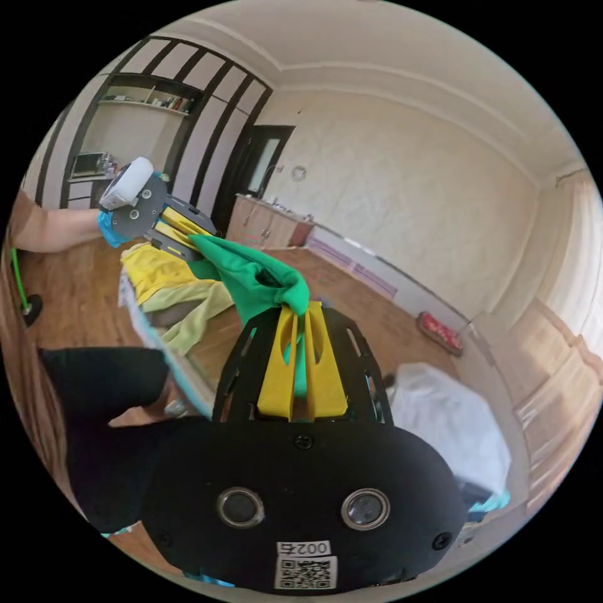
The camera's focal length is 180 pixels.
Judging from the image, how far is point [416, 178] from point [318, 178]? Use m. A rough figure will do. They're about 1.36m apart.
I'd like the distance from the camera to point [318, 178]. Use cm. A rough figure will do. 219cm from the camera.
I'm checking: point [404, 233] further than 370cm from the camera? nope
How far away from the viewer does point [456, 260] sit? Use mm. Its depth is about 1616mm.
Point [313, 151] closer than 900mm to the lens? nope
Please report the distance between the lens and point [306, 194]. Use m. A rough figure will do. Point [306, 194] sits about 2.34m away.
